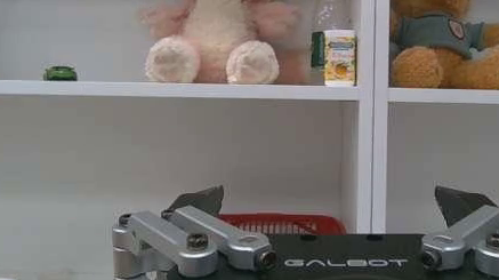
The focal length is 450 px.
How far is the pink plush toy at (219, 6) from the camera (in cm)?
70.9
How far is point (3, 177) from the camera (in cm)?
81.8
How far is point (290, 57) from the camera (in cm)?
76.9
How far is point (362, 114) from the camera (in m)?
0.59
